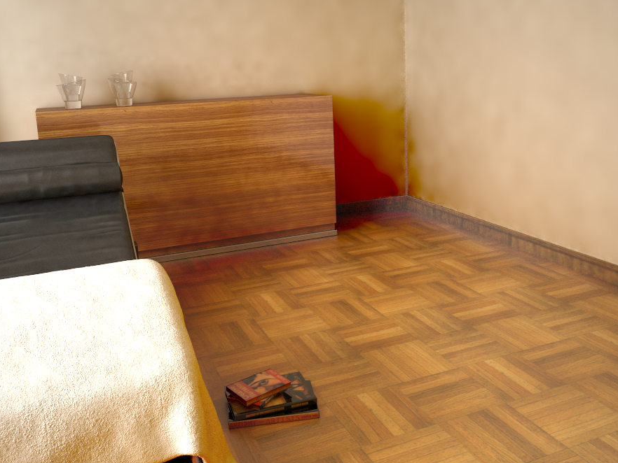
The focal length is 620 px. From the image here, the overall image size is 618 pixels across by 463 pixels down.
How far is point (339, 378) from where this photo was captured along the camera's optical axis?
2.22 m

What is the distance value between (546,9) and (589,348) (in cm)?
174

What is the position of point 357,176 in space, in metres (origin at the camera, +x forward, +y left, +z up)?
(4.45, -0.35, 0.40)

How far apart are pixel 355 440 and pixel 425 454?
206 mm

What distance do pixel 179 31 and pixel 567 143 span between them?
2.35 metres

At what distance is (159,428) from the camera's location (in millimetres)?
1508

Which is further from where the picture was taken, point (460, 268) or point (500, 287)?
point (460, 268)

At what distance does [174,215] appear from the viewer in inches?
140

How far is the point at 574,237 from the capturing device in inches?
124

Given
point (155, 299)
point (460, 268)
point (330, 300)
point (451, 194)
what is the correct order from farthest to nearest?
point (451, 194) > point (460, 268) > point (330, 300) > point (155, 299)

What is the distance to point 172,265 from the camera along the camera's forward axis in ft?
11.6

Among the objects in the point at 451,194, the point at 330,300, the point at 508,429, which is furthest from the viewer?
the point at 451,194

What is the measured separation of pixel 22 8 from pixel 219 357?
235cm

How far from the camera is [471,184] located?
12.7 ft

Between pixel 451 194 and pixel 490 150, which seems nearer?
pixel 490 150

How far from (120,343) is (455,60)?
298cm

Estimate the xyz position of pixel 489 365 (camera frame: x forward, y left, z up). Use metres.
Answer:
(2.26, -0.65, -0.48)

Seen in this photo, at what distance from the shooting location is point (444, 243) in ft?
12.3

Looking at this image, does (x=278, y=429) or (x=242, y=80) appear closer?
(x=278, y=429)

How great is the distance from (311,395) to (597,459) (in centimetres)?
84

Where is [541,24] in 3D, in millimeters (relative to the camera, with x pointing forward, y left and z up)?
(3120, -1212, 1077)

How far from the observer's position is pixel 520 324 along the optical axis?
2.59 metres

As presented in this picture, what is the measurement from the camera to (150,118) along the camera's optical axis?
3378mm
